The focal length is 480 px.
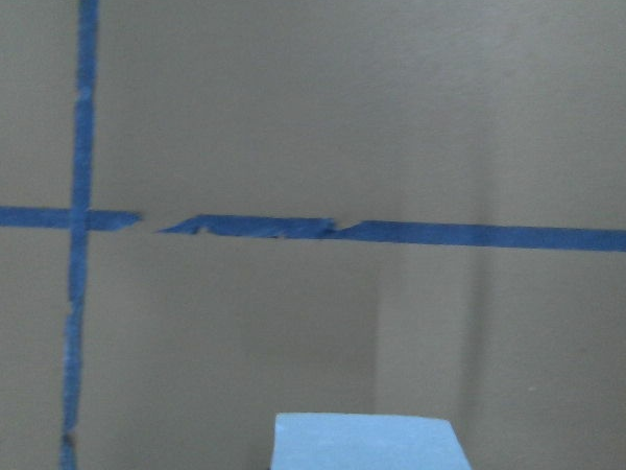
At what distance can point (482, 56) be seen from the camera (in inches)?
8.79

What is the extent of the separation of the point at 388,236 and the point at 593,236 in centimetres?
9.4

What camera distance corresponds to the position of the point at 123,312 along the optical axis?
0.24m

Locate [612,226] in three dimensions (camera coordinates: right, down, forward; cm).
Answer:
(13.8, -0.4, 22.1)

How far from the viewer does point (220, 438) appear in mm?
235

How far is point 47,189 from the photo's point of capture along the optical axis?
0.24 metres

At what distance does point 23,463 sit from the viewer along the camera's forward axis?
24.1 centimetres

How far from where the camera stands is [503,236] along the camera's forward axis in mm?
224

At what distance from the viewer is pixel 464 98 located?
224mm

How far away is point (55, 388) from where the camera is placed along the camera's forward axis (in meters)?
0.24

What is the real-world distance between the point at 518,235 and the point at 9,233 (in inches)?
9.66

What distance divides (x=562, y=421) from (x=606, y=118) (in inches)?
5.59

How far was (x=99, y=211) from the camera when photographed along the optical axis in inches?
9.29

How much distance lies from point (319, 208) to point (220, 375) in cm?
9.4

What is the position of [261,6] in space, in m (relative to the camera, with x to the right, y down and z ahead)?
(-0.025, -0.108, 0.229)

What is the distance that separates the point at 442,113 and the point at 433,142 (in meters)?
0.01

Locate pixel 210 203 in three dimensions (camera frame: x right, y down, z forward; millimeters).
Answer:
(-49, -15, 233)

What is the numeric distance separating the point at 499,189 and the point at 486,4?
86 mm
